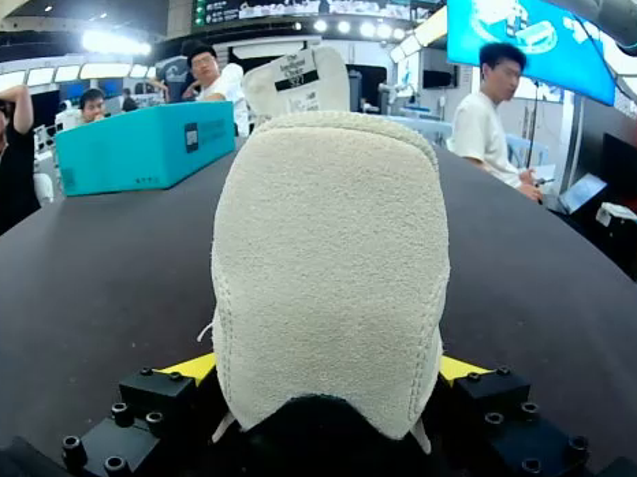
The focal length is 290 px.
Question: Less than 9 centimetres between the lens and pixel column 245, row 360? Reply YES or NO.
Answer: YES

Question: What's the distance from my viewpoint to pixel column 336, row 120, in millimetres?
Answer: 65

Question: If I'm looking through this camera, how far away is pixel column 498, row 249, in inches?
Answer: 10.2

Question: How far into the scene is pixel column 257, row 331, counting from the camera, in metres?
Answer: 0.064

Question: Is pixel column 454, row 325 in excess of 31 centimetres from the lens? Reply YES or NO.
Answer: NO

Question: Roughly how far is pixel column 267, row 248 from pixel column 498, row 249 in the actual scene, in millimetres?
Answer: 279

